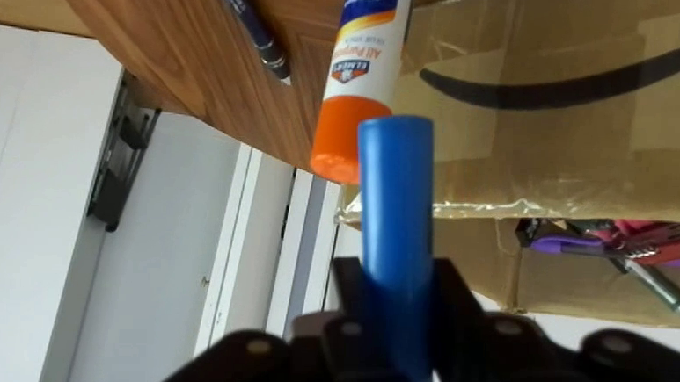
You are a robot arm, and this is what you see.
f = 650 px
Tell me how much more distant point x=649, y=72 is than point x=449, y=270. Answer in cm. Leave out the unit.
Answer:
8.0
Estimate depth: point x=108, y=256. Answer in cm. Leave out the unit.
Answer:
277.0
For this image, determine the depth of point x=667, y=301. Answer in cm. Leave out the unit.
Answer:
41.8
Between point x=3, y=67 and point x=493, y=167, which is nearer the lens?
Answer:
point x=493, y=167
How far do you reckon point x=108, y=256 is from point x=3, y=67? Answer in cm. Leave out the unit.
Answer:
91.6
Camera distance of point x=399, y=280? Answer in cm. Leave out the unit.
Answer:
15.2
